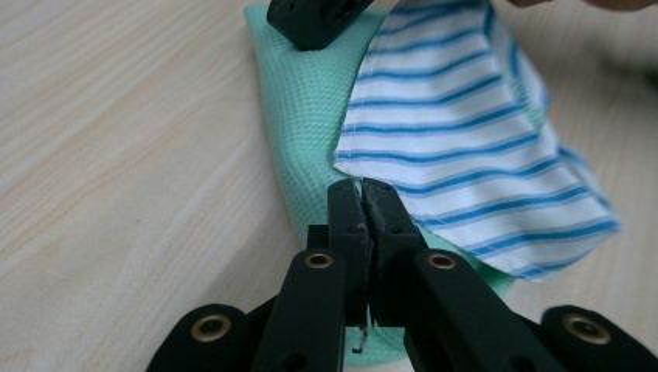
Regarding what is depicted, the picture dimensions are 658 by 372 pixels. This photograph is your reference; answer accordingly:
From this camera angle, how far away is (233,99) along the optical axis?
6.61 inches

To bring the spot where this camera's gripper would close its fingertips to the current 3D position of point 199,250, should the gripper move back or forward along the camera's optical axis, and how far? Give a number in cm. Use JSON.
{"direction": "forward", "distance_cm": 2.1}

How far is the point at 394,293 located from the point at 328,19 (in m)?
0.11

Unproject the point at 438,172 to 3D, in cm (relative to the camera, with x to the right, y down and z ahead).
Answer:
(5.1, -0.6, 15.7)

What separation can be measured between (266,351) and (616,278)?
0.18m

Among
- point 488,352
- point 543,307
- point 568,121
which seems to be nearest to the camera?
point 488,352

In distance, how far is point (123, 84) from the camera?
163 millimetres

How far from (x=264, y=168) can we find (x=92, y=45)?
0.11m

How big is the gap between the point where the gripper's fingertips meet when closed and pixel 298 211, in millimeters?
20

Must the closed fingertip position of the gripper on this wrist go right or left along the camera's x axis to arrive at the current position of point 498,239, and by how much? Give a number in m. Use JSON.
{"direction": "right", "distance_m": 0.066}

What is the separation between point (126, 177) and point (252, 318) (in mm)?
113

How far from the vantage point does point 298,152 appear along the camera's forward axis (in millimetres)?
127

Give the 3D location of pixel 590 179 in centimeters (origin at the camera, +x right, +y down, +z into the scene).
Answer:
(14.0, -0.4, 17.9)

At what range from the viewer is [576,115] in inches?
7.80

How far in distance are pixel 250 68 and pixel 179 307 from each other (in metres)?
0.12

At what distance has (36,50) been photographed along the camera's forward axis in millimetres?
164

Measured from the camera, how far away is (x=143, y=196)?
141 millimetres

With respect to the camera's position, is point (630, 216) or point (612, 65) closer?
point (630, 216)

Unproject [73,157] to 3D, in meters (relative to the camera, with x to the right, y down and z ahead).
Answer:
(-0.110, -0.012, 0.143)

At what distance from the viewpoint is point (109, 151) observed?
0.482 feet

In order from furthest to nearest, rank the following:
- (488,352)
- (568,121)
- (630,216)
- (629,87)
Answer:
(629,87), (568,121), (630,216), (488,352)

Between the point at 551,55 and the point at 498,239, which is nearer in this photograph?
the point at 498,239

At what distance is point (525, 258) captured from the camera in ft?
0.49

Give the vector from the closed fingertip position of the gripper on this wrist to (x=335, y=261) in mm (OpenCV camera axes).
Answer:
(-8, 8, -44)

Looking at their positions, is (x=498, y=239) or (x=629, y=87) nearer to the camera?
(x=498, y=239)

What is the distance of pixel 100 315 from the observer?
0.12 metres

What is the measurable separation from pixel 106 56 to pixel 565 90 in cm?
26.1
